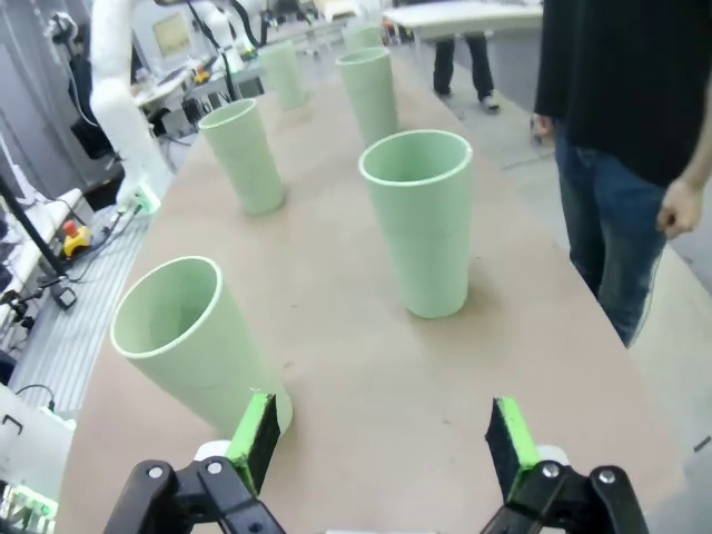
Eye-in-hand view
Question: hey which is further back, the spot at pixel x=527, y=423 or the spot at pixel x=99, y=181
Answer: the spot at pixel x=99, y=181

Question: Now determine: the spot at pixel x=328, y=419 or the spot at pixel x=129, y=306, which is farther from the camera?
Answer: the spot at pixel x=328, y=419

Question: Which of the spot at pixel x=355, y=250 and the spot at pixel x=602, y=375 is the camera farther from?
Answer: the spot at pixel x=355, y=250

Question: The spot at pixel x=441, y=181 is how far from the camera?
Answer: 27.2 centimetres

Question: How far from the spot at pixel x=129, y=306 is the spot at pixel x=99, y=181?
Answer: 251.4 centimetres

